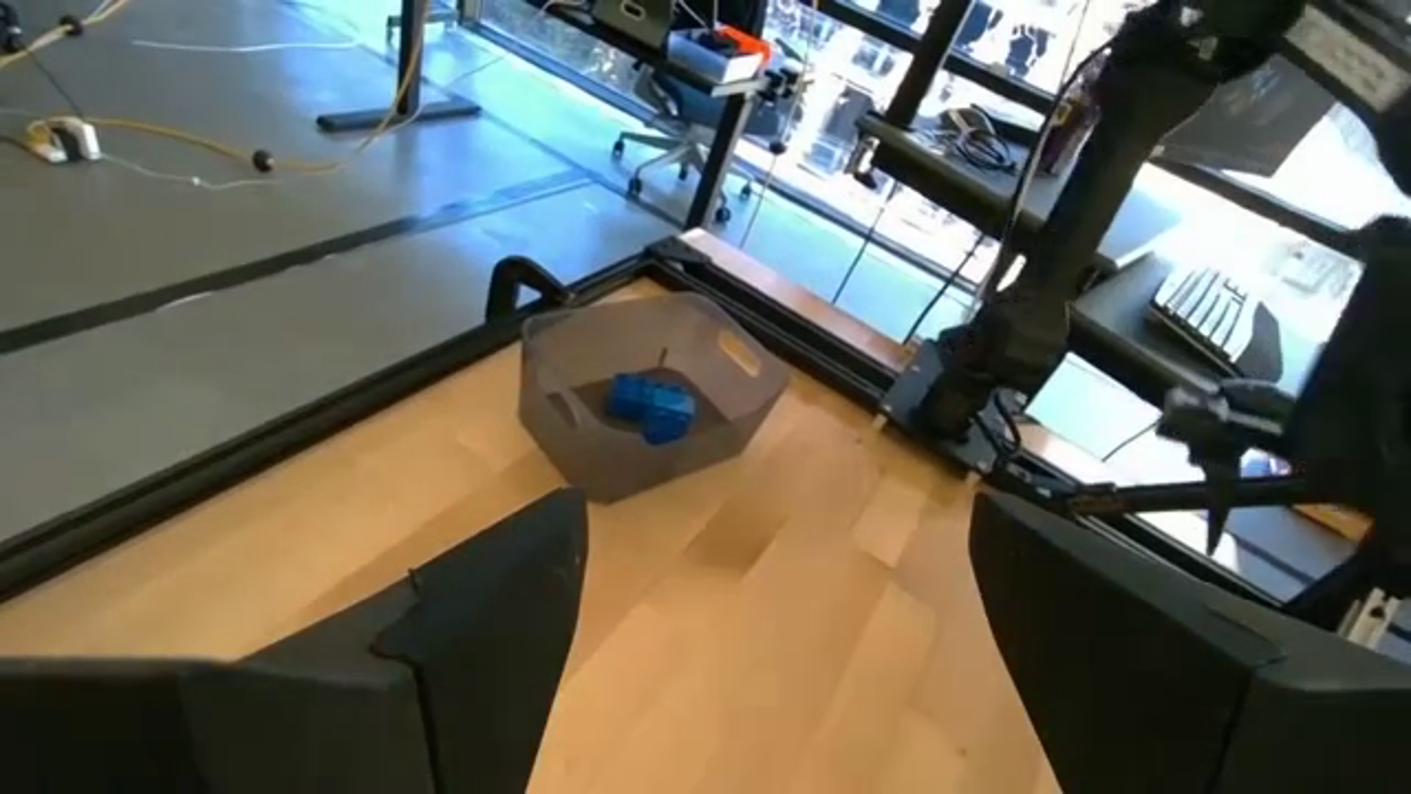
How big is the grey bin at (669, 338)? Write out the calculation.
Actual size ≈ 22.6 cm
Edges: (525, 425), (761, 346)
Size in the image = √((761 − 525)² + (425 − 346)²) = 249 px
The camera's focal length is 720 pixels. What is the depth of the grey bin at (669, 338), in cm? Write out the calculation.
Depth = focal length × actual size ÷ size in the image = 720 × 22.6 ÷ 249 = 65.3 cm
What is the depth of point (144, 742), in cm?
3.6
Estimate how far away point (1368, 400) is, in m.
0.398
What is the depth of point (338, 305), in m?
2.150
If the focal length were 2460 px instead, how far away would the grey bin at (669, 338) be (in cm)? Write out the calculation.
Depth = focal length × actual size ÷ size in the image = 2460 × 22.6 ÷ 249 = 223.3 cm
